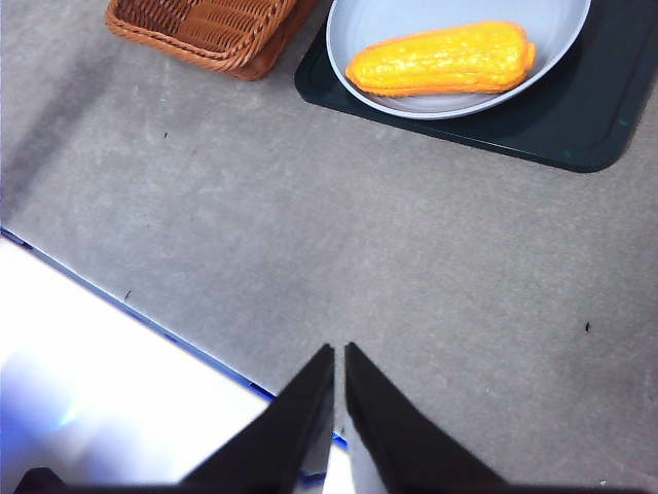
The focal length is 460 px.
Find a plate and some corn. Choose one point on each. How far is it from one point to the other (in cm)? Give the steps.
Plate: at (350, 53), depth ≈ 38.6 cm
Corn: at (442, 58), depth ≈ 32.4 cm
Difference across the image ≈ 6.9 cm
Depth difference = 38.6 - 32.4 = 6.2 cm
Distance = sqrt(difference across the image^2 + depth difference^2) = sqrt(6.9^2 + 6.2^2) = 9.3 cm
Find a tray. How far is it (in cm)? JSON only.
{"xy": [586, 124], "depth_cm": 31.8}
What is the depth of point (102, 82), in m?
0.50
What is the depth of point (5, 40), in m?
0.60
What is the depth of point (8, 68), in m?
0.57
